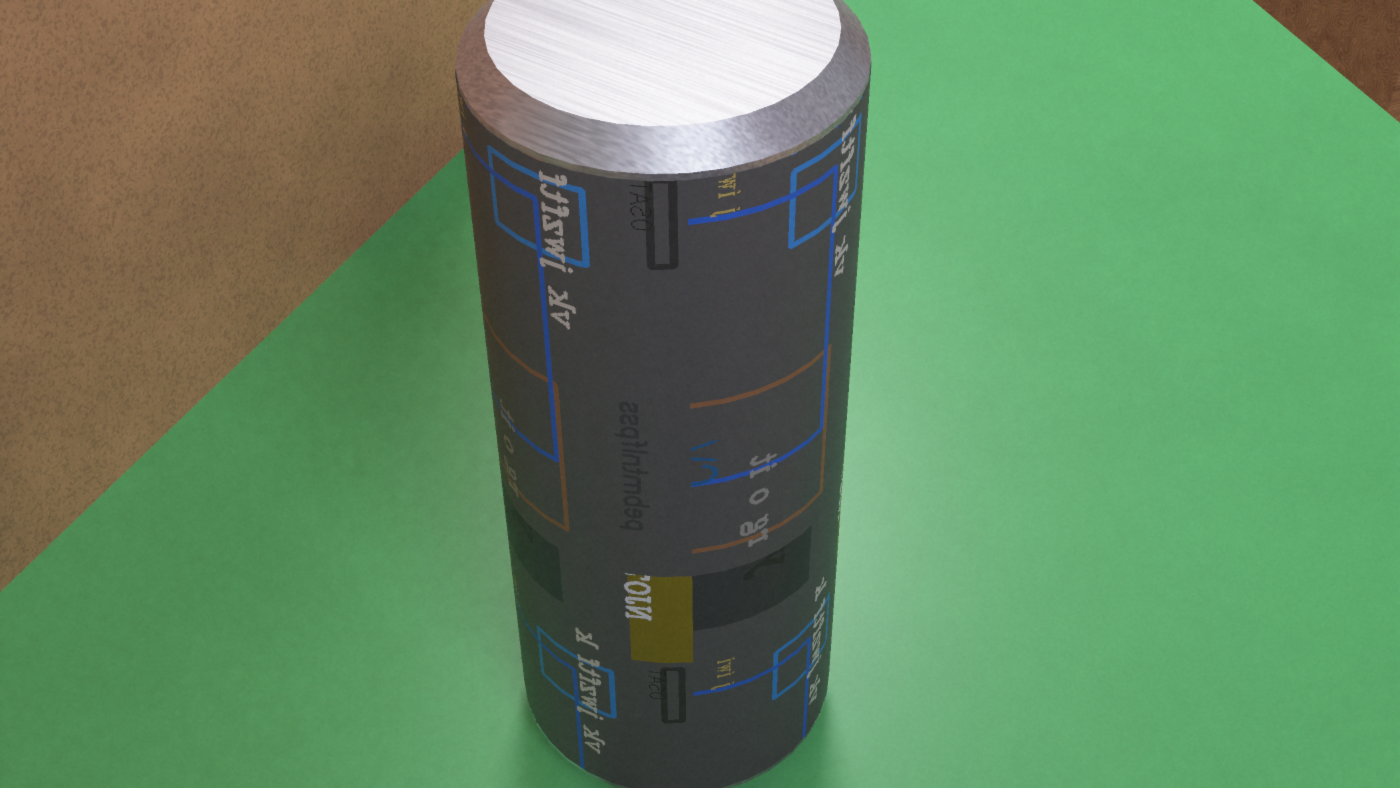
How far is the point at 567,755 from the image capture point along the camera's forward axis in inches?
11.97

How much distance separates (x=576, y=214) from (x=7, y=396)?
15.1cm

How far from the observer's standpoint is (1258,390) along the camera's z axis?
37.7cm

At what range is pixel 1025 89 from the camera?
457 millimetres

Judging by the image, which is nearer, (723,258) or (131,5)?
(723,258)

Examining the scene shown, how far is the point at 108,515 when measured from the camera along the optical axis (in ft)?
1.156

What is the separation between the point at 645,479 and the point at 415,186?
196mm

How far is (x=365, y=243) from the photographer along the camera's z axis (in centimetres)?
41.4

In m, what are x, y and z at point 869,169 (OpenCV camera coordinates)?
(0.040, -0.053, 0.433)

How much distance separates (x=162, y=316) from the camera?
356mm

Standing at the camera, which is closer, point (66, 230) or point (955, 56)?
point (66, 230)

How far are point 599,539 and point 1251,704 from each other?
129 millimetres

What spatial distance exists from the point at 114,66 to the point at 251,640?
105 mm

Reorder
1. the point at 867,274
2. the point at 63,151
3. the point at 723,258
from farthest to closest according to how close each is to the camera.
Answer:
the point at 867,274
the point at 63,151
the point at 723,258

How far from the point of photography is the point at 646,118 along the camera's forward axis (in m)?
0.215

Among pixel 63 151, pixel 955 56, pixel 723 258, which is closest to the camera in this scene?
pixel 723 258

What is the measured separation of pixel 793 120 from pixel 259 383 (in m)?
0.194

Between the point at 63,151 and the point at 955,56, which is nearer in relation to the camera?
the point at 63,151

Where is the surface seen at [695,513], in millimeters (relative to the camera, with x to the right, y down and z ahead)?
(-1, 17, 254)

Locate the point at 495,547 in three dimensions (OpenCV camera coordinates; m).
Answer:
(-0.039, 0.029, 0.346)

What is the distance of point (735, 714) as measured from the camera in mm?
288

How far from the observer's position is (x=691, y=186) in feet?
0.707

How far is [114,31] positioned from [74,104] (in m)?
0.015
